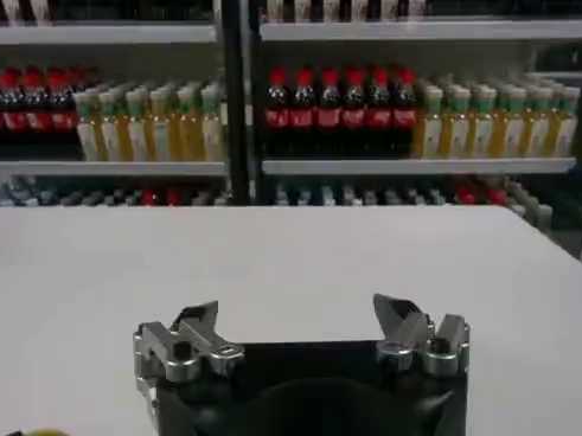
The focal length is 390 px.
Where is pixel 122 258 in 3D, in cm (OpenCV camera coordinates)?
(-21.2, 5.2, 49.2)

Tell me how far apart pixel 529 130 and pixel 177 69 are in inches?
44.01

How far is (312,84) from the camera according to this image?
1.102 metres

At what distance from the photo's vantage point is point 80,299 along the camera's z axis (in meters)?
0.414

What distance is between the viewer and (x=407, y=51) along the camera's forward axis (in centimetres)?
130.8

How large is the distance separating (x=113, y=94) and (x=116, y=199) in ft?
1.114

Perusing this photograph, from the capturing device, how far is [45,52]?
1335 millimetres

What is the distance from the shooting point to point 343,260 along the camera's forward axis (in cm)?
48.9

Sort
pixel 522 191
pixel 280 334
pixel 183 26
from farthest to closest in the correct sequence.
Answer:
pixel 522 191 → pixel 183 26 → pixel 280 334

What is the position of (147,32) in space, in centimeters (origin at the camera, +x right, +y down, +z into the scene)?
(-37.8, -48.7, 103.5)

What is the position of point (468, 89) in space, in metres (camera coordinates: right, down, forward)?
(0.499, -0.360, 1.107)

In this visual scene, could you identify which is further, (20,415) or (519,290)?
(519,290)

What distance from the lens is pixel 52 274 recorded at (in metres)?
0.460

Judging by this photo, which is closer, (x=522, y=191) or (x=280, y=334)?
(x=280, y=334)

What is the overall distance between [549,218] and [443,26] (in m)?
0.642

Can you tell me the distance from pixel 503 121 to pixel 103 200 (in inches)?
49.61

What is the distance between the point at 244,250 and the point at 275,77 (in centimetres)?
71.0

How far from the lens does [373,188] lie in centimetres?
134.2

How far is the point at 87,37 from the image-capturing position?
3.403 ft

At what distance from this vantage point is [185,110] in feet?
3.703

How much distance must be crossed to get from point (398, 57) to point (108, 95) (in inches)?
36.23

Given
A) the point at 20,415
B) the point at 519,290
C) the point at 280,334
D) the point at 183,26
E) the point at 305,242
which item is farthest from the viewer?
the point at 183,26

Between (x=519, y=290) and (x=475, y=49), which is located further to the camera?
(x=475, y=49)
